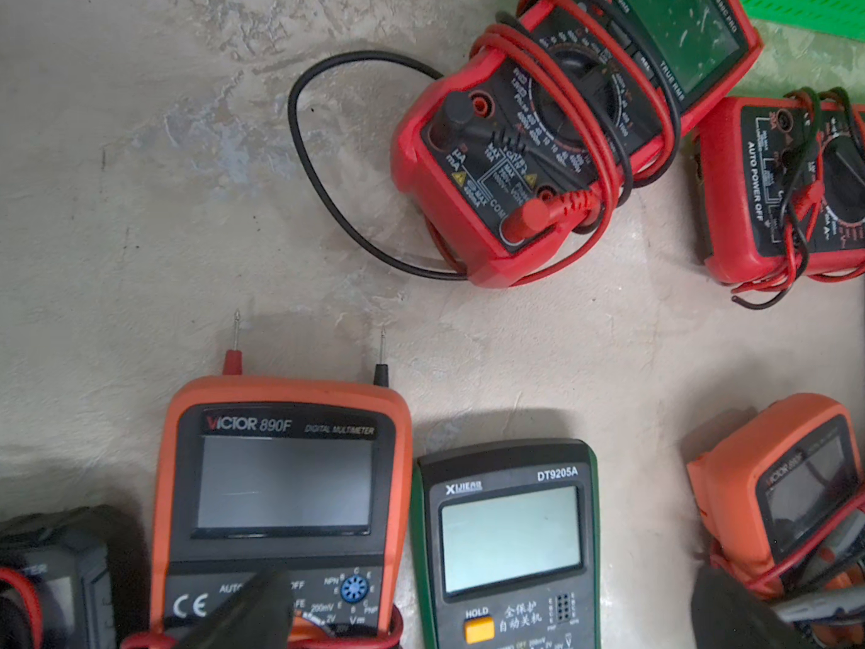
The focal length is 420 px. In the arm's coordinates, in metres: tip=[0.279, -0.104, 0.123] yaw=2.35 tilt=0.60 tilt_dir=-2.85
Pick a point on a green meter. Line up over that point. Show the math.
Green meter: at (512, 541)
Going straight down, the gripper lands at: (434, 496)
Gap right in the picture ≈ 0.033 m
Gap up in the picture ≈ -0.021 m
Picture right, in the arm's axes = (cos(yaw), sin(yaw)) = (cos(2.35), sin(2.35)) = (-0.703, 0.711)
Picture up, in the arm's axes = (-sin(yaw), cos(yaw)) = (-0.711, -0.703)
Move = gap right × picture right + gap up × picture up = 0.033 × (-0.703, 0.711) + (-0.021) × (-0.711, -0.703) = (-0.008, 0.038) m
Goal = tip + move = (0.279, -0.104) + (-0.008, 0.038) = (0.271, -0.066) m
Distance to move = √((-0.008)² + 0.038²) = 0.039 m
Already lined up (within 0.02 m)? 0.039 ≥ 0.02, so no
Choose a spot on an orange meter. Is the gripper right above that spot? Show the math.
Orange meter: at (281, 469)
Going straight down, the gripper lands at: (434, 496)
Gap right in the picture ≈ -0.055 m
Gap up in the picture ≈ 0.016 m
Picture right, in the arm's axes = (cos(yaw), sin(yaw)) = (cos(2.35), sin(2.35)) = (-0.703, 0.711)
Picture up, in the arm's axes = (-sin(yaw), cos(yaw)) = (-0.711, -0.703)
Move = gap right × picture right + gap up × picture up = -0.055 × (-0.703, 0.711) + 0.016 × (-0.711, -0.703) = (0.027, -0.050) m
Goal = tip + move = (0.279, -0.104) + (0.027, -0.050) = (0.306, -0.154) m
Distance to move = √(0.027² + (-0.050)²) = 0.057 m
Lined up (within 0.02 m)? 0.057 ≥ 0.02, so no
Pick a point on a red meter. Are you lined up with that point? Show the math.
Red meter: at (825, 187)
Going straight down, the gripper lands at: (434, 496)
Gap right in the picture ≈ 0.201 m
Gap up in the picture ≈ 0.136 m
Picture right, in the arm's axes = (cos(yaw), sin(yaw)) = (cos(2.35), sin(2.35)) = (-0.703, 0.711)
Picture up, in the arm's axes = (-sin(yaw), cos(yaw)) = (-0.711, -0.703)
Move = gap right × picture right + gap up × picture up = 0.201 × (-0.703, 0.711) + 0.136 × (-0.711, -0.703) = (-0.238, 0.047) m
Goal = tip + move = (0.279, -0.104) + (-0.238, 0.047) = (0.041, -0.057) m
Distance to move = √((-0.238)² + 0.047²) = 0.243 m
Lined up (within 0.02 m)? 0.243 ≥ 0.02, so no
